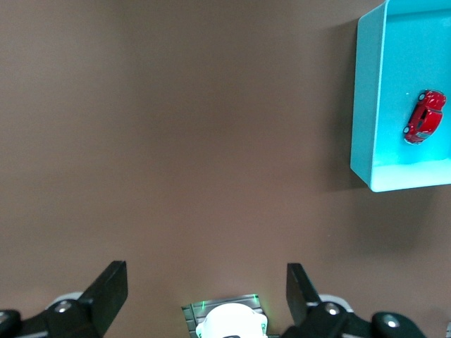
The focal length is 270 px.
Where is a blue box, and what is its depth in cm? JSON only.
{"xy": [403, 60], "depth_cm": 52.7}
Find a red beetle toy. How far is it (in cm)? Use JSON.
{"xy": [426, 116], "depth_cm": 52.7}
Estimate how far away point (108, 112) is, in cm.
53.2
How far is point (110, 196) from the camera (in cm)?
59.0
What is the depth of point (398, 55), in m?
0.524
